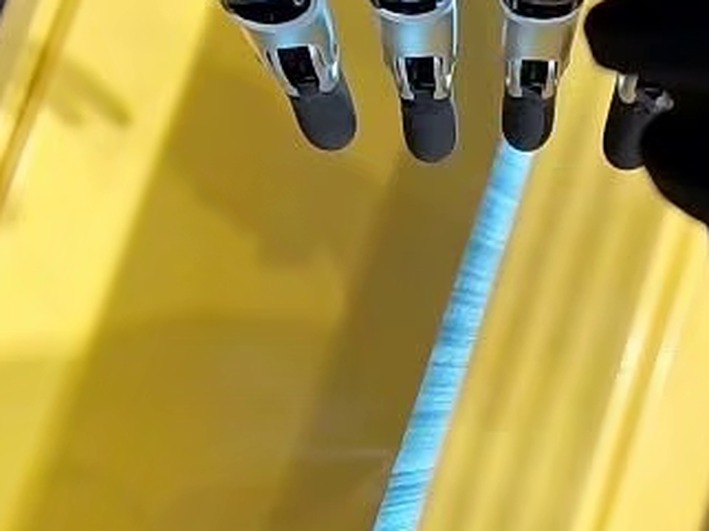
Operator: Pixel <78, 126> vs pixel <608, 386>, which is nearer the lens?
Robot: Pixel <608, 386>.
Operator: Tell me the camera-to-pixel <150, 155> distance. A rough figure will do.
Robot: About 35 centimeters.
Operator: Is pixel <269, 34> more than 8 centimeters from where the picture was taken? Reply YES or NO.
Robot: YES.
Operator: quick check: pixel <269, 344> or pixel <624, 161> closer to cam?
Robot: Pixel <624, 161>.
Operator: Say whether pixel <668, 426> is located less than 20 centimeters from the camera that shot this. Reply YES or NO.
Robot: YES.
